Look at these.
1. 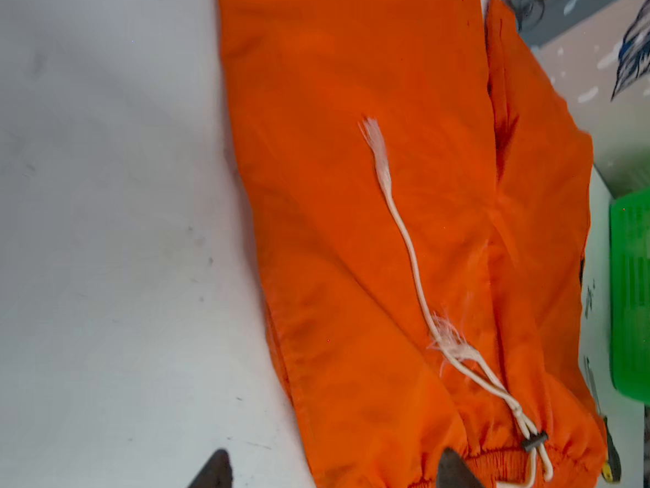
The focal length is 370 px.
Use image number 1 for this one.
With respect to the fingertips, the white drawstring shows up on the right side of the frame.
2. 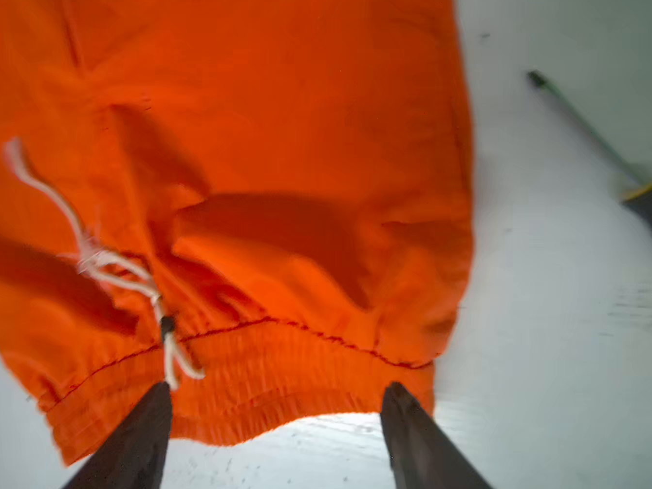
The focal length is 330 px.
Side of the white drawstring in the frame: left.
